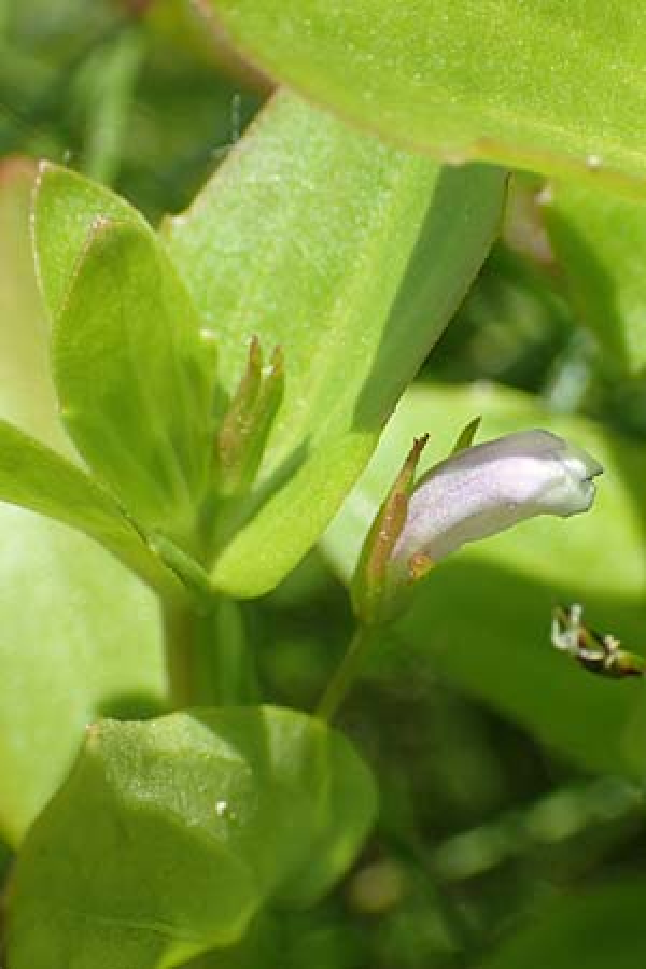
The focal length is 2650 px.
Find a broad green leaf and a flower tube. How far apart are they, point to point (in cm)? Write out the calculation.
Broad green leaf: pixel (326, 304), depth ≈ 8.7 cm
Flower tube: pixel (494, 494), depth ≈ 7.8 cm
Difference across the image ≈ 0.8 cm
Depth difference = 8.7 - 7.8 = 0.9 cm
Straight-line distance = √(difference across the image² + depth difference²) = √(0.8² + 0.9²) = 1.2 cm
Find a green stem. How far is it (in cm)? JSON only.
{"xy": [207, 655], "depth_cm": 8.9}
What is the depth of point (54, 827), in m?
0.080
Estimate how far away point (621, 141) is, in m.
0.076
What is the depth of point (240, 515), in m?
0.086
